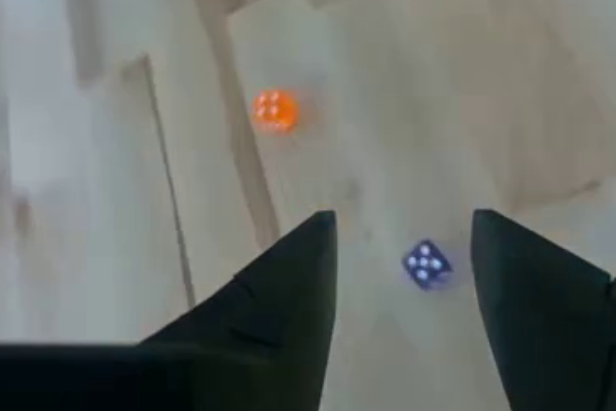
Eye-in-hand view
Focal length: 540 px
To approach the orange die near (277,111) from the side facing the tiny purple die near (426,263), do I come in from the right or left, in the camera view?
right
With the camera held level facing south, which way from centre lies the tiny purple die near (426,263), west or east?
west
